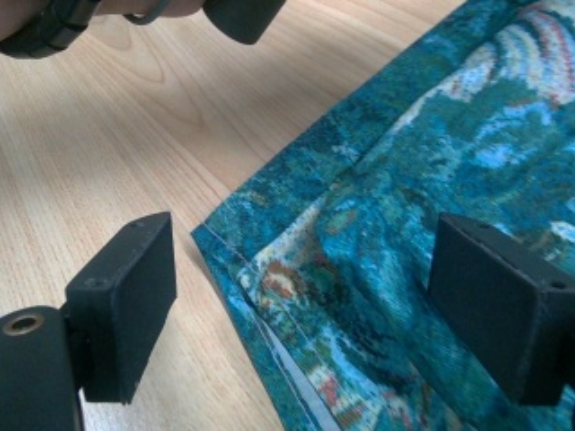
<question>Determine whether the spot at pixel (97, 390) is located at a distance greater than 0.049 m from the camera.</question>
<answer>Yes.</answer>
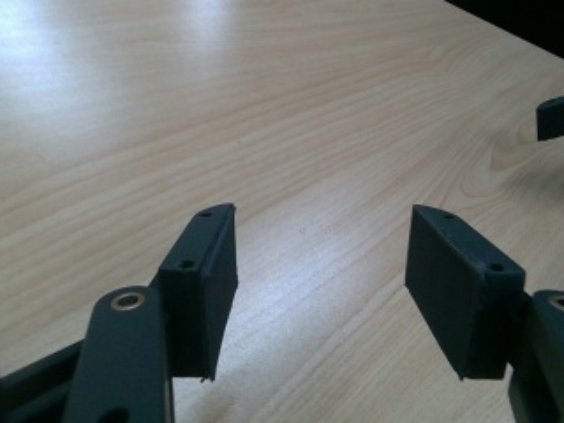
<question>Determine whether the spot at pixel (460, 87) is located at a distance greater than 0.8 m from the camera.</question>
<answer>No.</answer>
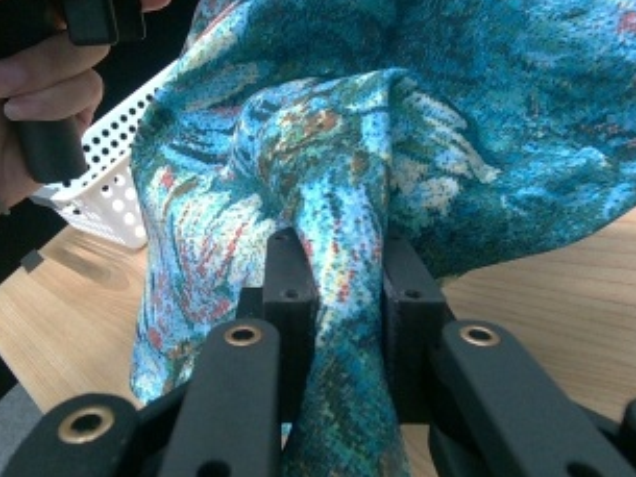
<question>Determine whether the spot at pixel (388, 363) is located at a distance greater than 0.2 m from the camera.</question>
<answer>No.</answer>
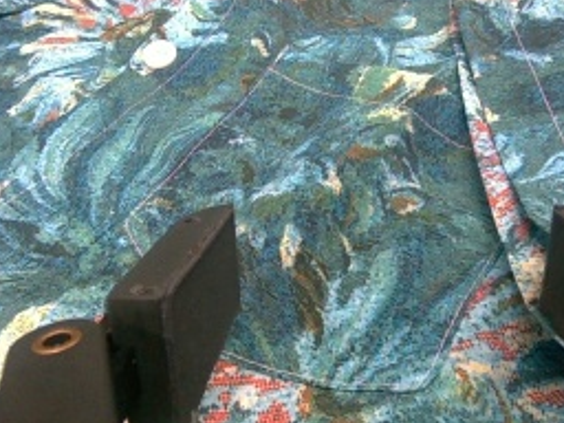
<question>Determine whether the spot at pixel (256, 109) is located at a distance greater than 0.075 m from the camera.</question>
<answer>Yes.</answer>
